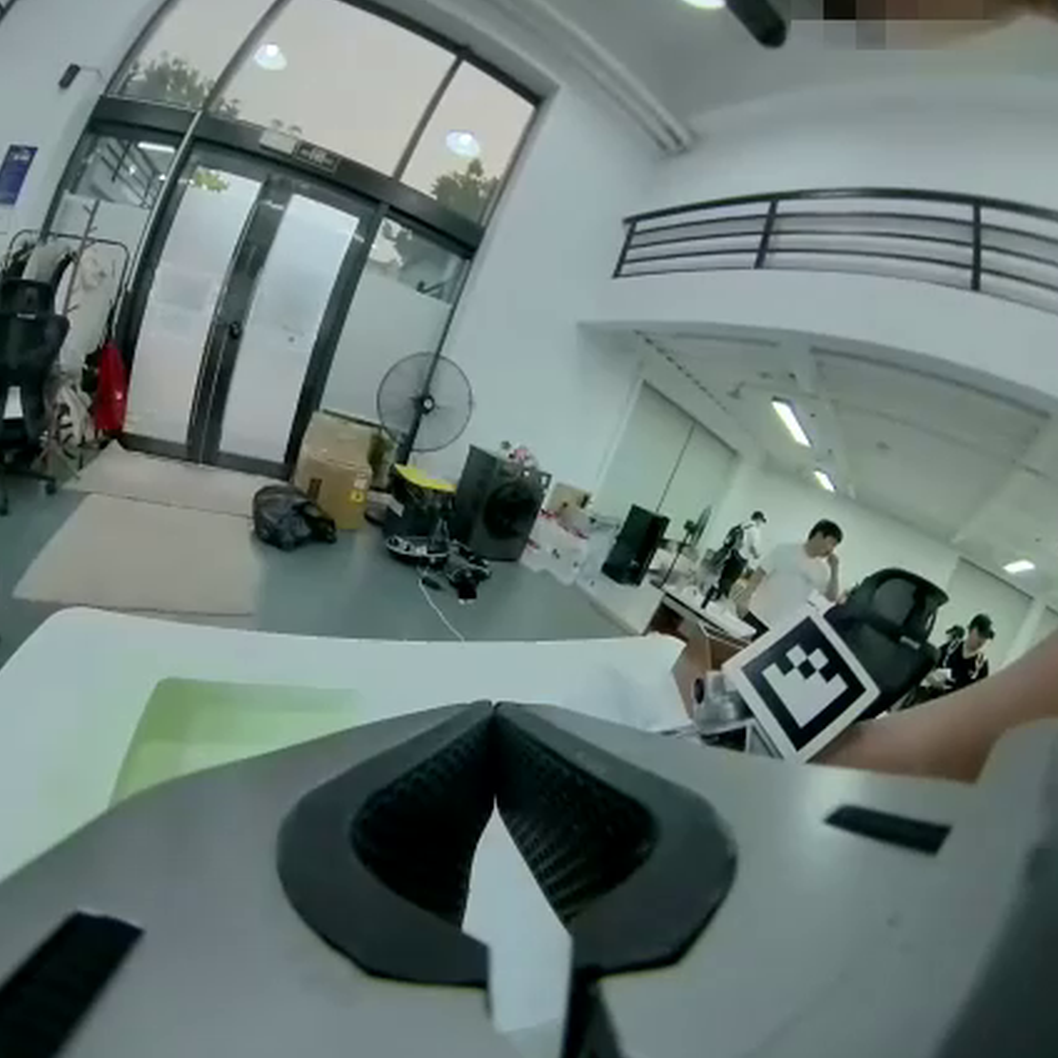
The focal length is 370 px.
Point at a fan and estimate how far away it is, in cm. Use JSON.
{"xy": [422, 393], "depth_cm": 290.9}
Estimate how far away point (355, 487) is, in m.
2.526
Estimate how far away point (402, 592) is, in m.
2.147
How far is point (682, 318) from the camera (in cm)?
258.9
